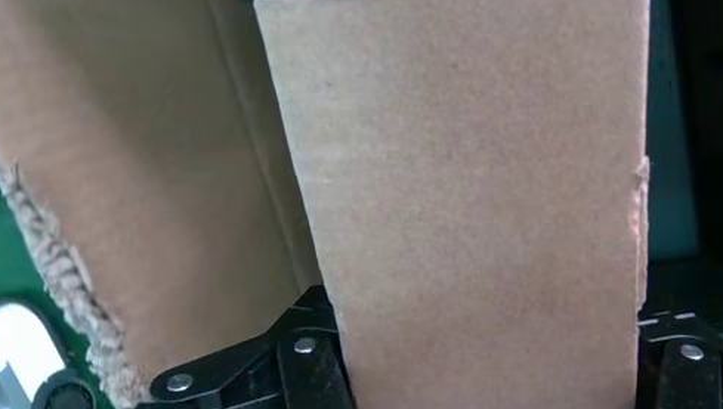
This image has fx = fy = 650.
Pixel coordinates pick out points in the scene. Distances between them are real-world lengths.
I'm wondering how far the spot at pixel (194, 341) is from the spot at pixel (679, 238). -> Around 0.298 meters.
which one closer to camera, the spot at pixel (154, 313) or the spot at pixel (5, 353)? -> The spot at pixel (154, 313).
What's the camera's distance to the spot at pixel (181, 334)? -> Around 0.335 meters.
What depth would a depth sensor at the camera report for the spot at pixel (194, 341)? -> Around 0.343 meters.
what depth is the spot at pixel (232, 276) at -> Around 0.387 meters.
